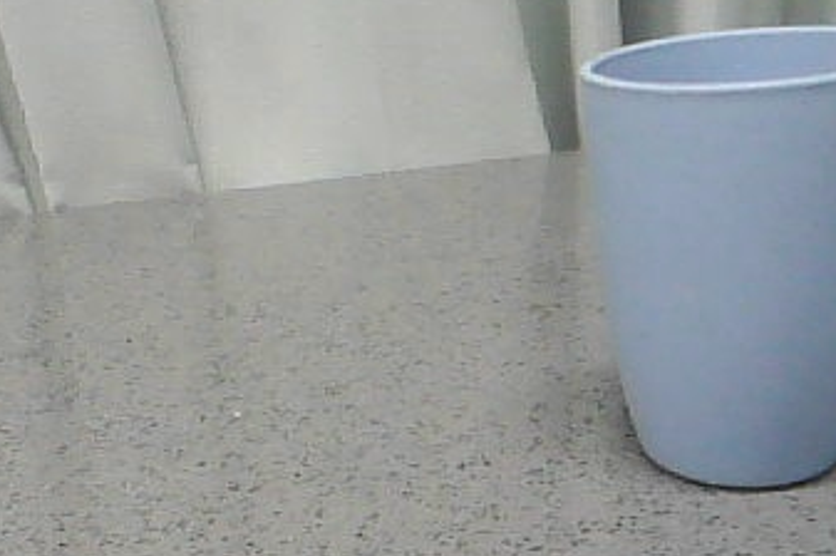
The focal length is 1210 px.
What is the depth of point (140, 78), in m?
0.649
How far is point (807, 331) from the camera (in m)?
0.285
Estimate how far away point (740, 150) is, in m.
0.263
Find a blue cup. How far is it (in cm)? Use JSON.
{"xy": [752, 256], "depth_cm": 27.5}
